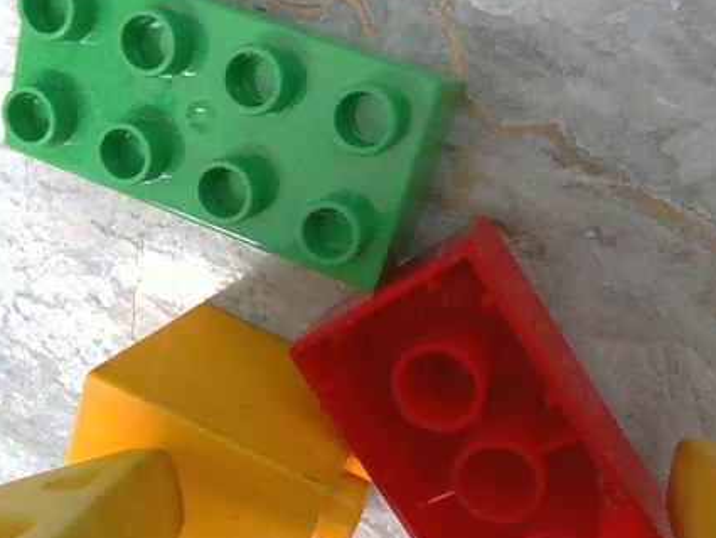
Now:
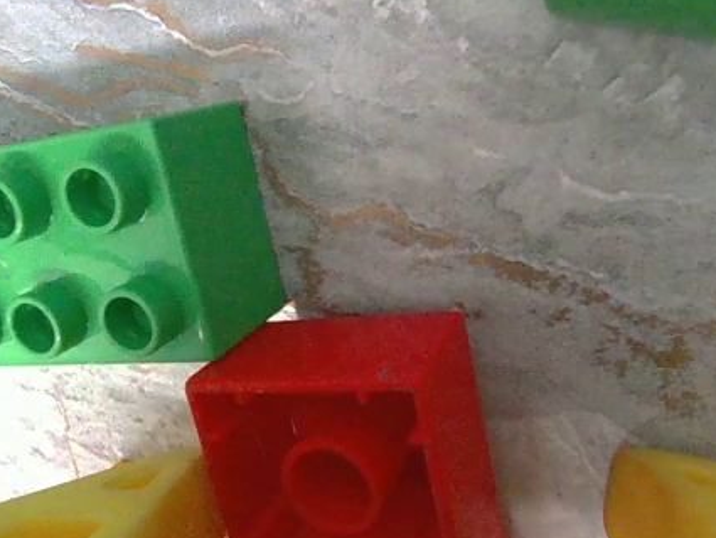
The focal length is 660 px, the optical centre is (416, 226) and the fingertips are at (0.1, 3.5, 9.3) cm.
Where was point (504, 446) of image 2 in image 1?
[596, 363]
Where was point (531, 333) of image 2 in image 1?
[653, 266]
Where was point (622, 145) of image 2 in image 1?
out of view
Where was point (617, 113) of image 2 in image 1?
out of view
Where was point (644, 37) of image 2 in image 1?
out of view
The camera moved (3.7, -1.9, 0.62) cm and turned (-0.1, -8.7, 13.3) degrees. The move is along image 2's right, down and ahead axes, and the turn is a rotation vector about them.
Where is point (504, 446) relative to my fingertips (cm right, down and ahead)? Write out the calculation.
Same point in image 1: (596, 363)
Lens distortion: small
Corrected for the turn = (596, 363) rotated by (0.1, 8.7, -13.3) degrees = (737, 310)
Disparity in x = 737 - 504 = 233 px
Pixels from centre = 737 - 416 = 321 px
Depth = (focal length * move right - pixels from centre * move ahead) / disparity = (660 * 3.7 - 321 * 0.62) / 233 = (2442 - 199.02) / 233 = 2242.98 / 233 = 9.6 cm
Right of the camera = (x - centre x) * depth / focal length = (504 - 416) * 9.6 / 660 = 1.3 cm
Down from the camera = (y - centre y) * depth / focal length = (446 - 226) * 9.6 / 660 = 3.2 cm
Offset = (right, down, depth) - fingertips = (1.3, 3.2, 9.6) - (0.1, 3.5, 9.3) = (1.2, -0.3, 0.3) cm
If I closed now, would that point be between the fingertips? yes
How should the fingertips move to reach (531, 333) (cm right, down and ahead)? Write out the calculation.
Same point in image 1: (653, 266)
Lens distortion: small
Corrected for the turn = (653, 266) rotated by (0.1, 8.7, -13.3) degrees = (776, 196)
Disparity in x = 776 - 531 = 245 px
Pixels from centre = 776 - 416 = 360 px
Depth = (focal length * move right - pixels from centre * move ahead) / disparity = (660 * 3.7 - 360 * 0.62) / 245 = (2442 - 223.2) / 245 = 2218.8 / 245 = 9.1 cm
Right of the camera = (x - centre x) * depth / focal length = (531 - 416) * 9.1 / 660 = 1.6 cm
Down from the camera = (y - centre y) * depth / focal length = (333 - 226) * 9.1 / 660 = 1.5 cm
Offset = (right, down, depth) - fingertips = (1.6, 1.5, 9.1) - (0.1, 3.5, 9.3) = (1.5, -2.0, -0.2) cm
If I closed now, would that point be between the fingertips? no
